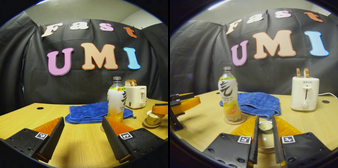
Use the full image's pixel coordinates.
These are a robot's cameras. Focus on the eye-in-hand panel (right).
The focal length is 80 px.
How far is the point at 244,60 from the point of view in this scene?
0.764 m

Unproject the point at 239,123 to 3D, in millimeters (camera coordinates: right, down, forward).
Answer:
(-64, 168, 246)

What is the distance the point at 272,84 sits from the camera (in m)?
0.678

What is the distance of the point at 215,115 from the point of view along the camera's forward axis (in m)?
0.297

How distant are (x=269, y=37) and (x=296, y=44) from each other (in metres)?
0.263

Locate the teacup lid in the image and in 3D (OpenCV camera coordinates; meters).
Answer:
(265, 127), at (0.018, 0.089, 0.113)

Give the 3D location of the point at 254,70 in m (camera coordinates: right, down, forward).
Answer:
(0.004, -0.151, 0.730)

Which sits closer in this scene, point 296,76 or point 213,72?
point 296,76

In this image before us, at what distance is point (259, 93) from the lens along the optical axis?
19.03 inches

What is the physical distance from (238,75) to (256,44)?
428 mm

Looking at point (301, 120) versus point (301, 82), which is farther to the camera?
point (301, 82)

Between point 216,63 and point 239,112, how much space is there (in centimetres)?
90.0

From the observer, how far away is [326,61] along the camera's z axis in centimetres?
38.0

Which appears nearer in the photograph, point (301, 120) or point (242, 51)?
point (301, 120)

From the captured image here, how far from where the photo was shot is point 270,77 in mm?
670

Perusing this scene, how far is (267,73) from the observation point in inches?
26.65

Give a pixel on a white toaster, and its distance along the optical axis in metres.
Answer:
[304, 93], 0.283 metres

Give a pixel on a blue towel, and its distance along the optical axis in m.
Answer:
(256, 104), 0.364 m

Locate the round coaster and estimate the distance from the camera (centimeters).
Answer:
(236, 122), 24.8 centimeters

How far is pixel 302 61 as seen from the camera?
1.684 ft

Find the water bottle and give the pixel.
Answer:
[229, 96]

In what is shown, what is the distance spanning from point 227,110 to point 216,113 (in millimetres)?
135
